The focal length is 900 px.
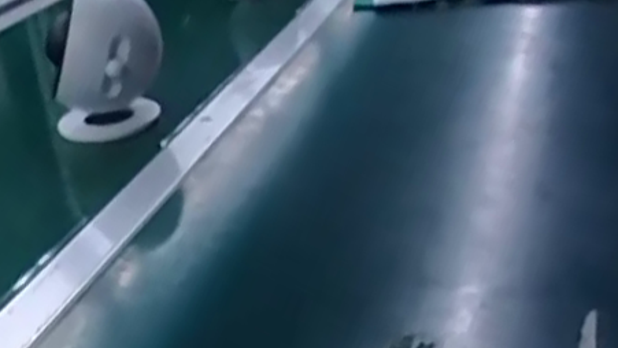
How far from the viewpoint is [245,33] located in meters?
1.266

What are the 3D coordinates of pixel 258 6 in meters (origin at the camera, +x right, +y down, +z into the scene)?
(-0.070, -0.231, 1.233)

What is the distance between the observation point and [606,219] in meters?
0.579

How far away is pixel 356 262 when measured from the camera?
560 mm

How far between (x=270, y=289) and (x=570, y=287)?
17.3cm

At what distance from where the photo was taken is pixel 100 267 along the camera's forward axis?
56.7cm

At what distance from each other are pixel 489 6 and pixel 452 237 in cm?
56.1

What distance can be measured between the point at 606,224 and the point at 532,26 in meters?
0.439

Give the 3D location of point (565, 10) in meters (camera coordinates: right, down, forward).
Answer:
(0.286, -0.183, 1.015)

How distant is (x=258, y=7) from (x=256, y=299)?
776mm

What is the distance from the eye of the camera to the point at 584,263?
1.777 ft

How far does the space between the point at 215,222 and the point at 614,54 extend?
462 mm

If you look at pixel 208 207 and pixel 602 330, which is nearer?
pixel 602 330

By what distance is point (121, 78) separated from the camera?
0.744 meters

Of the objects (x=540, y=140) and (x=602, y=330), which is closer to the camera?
(x=602, y=330)

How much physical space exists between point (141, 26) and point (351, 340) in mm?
378

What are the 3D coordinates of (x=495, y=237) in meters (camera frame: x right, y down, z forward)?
(0.116, 0.040, 0.565)

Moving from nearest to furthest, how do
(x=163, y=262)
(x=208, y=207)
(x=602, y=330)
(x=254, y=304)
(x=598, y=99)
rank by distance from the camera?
(x=602, y=330)
(x=254, y=304)
(x=163, y=262)
(x=208, y=207)
(x=598, y=99)

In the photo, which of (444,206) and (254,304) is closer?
(254,304)

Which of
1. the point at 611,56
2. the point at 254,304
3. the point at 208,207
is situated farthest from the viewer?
the point at 611,56

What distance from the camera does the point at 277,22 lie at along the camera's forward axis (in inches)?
49.63

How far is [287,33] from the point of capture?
1199 mm

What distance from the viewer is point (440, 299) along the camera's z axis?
50.6 cm
